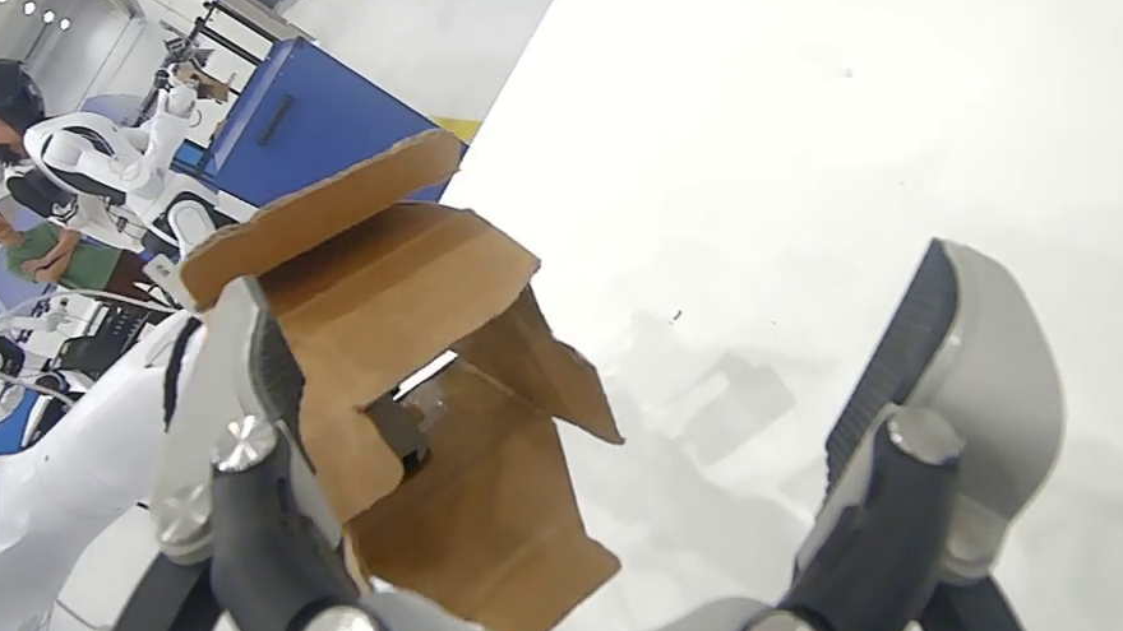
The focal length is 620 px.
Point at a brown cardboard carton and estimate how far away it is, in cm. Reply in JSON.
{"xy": [379, 283], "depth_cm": 16.8}
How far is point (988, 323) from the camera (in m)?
0.078
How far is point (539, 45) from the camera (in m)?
0.825
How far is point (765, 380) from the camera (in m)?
0.364
